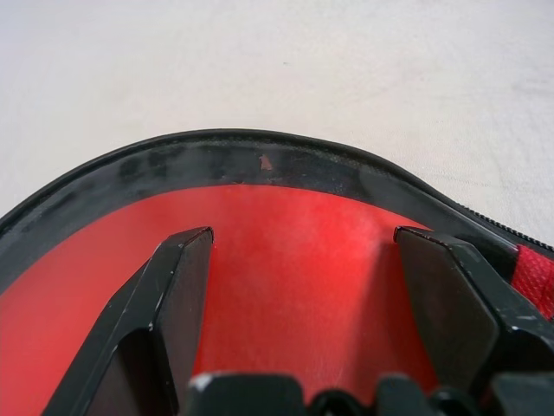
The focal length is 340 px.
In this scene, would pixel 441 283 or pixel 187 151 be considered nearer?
pixel 441 283

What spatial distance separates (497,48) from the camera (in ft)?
0.499

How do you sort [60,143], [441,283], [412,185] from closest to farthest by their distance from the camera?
[441,283]
[412,185]
[60,143]

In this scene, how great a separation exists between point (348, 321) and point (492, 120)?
0.326 feet

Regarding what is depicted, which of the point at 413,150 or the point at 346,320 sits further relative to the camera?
the point at 413,150

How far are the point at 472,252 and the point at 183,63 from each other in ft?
0.530

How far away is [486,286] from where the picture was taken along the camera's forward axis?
0.066m

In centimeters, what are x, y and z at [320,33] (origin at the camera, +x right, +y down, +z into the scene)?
(2.3, -9.1, 17.5)

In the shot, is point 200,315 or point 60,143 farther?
point 60,143

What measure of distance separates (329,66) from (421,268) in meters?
0.111

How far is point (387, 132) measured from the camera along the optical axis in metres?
0.138

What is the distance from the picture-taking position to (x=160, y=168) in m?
0.126

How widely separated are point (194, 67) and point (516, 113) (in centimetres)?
14.7

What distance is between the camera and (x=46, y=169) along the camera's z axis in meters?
0.149

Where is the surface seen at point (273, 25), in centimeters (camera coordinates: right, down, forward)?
(-0.1, -10.0, 18.4)

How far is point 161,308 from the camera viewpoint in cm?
6.3

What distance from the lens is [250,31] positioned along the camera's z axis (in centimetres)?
18.4

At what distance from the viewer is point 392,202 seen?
11.1 centimetres

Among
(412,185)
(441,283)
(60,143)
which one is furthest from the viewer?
(60,143)

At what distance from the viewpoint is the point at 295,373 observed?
0.089 metres

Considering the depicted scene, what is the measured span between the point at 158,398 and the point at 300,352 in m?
0.040

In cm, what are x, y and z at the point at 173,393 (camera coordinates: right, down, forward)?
(-2.0, 3.5, 6.6)
